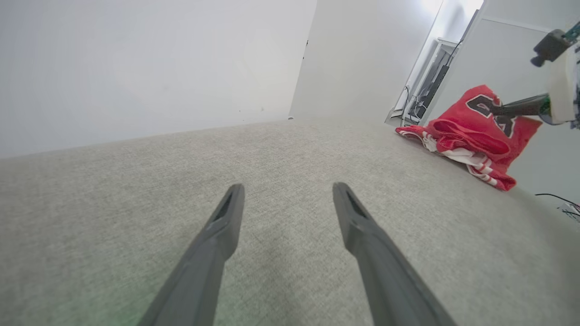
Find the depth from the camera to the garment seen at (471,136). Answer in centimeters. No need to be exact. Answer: approx. 33 cm
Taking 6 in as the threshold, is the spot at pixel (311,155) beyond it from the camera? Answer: yep
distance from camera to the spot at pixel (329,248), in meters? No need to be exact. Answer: approx. 0.13 m
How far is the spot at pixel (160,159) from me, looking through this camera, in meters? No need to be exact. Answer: approx. 0.19 m
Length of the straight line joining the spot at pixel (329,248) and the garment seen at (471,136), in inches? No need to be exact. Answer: approx. 13 in
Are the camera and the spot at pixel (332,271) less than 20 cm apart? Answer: yep
